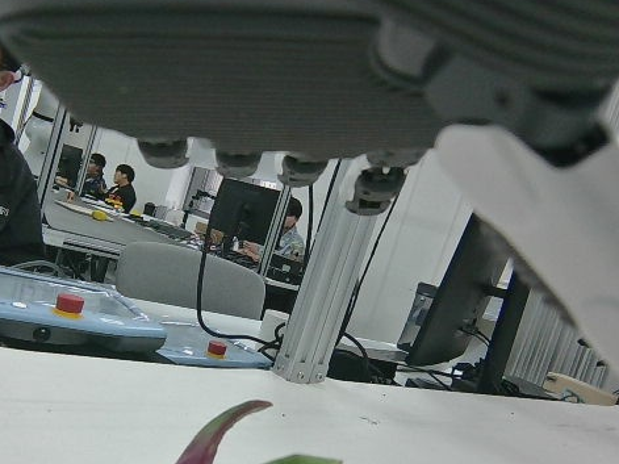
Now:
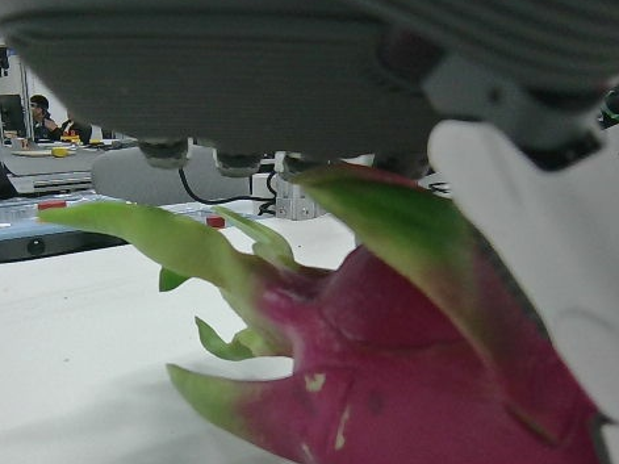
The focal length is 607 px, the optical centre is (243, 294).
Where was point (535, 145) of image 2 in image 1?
on the gripper
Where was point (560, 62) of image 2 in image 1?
on the gripper
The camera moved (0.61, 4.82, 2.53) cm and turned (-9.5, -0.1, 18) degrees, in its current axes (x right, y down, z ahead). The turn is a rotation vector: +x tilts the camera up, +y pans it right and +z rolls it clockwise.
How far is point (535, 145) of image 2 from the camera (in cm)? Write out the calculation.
Match in image 1: it moves with the camera, so can't triangulate
Depth ≈ 7.3 cm
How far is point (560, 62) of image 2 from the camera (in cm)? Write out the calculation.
Match in image 1: it moves with the camera, so can't triangulate
Depth ≈ 6.5 cm
